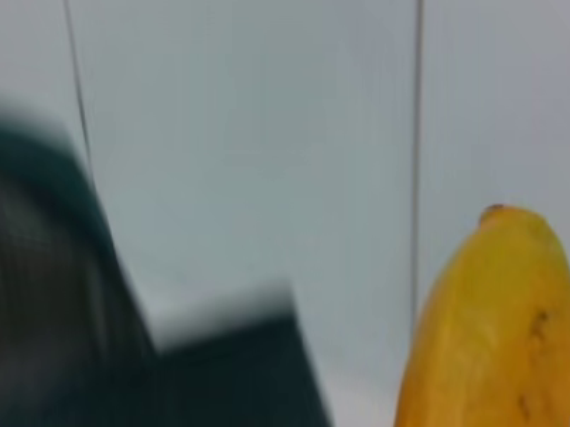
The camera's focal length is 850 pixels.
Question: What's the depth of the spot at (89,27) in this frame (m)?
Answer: Around 0.714 m.

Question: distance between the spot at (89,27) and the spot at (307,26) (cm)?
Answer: Around 25.7 cm.

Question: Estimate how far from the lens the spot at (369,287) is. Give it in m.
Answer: It's 0.572 m away.

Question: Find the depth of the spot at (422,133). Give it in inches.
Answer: It's roughly 19.5 in from the lens.

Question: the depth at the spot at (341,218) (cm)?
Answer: Roughly 56.9 cm from the viewpoint.

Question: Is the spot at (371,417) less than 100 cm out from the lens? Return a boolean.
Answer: True

